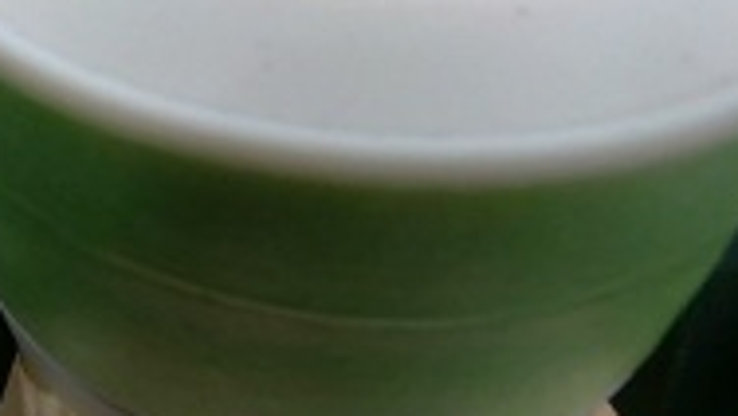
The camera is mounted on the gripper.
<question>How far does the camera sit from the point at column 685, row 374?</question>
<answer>about 3 in</answer>
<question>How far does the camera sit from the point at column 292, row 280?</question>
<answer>about 2 in</answer>
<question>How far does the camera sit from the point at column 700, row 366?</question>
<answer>about 3 in</answer>
